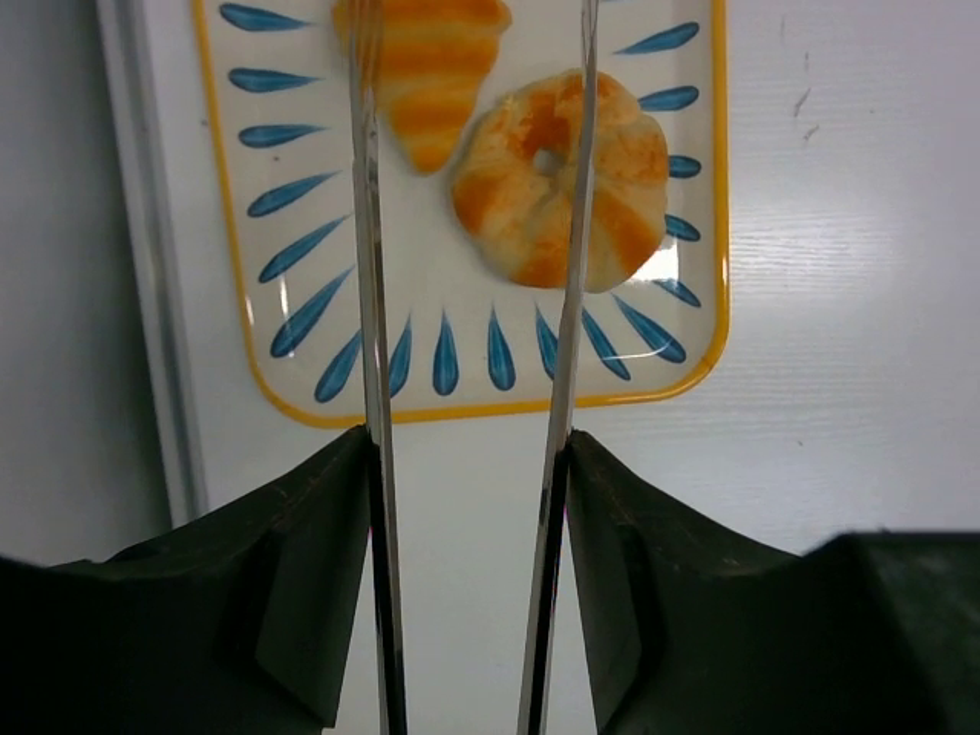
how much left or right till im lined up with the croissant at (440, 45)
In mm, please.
Left by 18 millimeters.
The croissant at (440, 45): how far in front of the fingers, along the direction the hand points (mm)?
219 millimeters.
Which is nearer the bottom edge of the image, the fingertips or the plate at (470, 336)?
The fingertips.
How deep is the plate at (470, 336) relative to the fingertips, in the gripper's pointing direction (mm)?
152 millimeters.
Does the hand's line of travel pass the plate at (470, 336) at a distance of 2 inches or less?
No.
